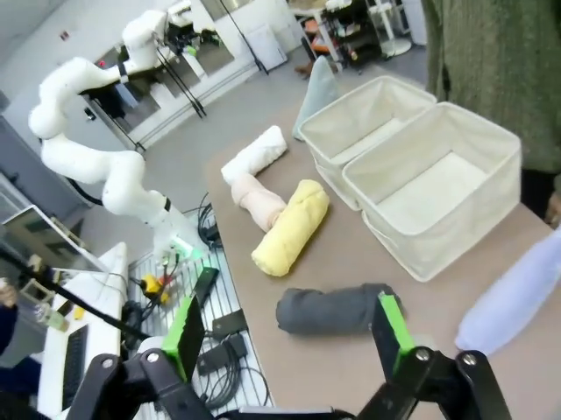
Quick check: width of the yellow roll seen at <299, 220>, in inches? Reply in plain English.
The yellow roll seen at <299, 220> is roughly 3.0in across.
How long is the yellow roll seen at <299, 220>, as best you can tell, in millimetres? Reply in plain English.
Along its longest axis, the yellow roll seen at <299, 220> measures 217mm.
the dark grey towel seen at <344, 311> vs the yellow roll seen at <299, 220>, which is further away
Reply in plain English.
Of the pair the dark grey towel seen at <344, 311> and the yellow roll seen at <299, 220>, the one farther out is the yellow roll.
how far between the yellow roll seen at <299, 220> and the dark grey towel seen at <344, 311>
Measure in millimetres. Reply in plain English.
The distance from the yellow roll seen at <299, 220> to the dark grey towel seen at <344, 311> is 234mm.
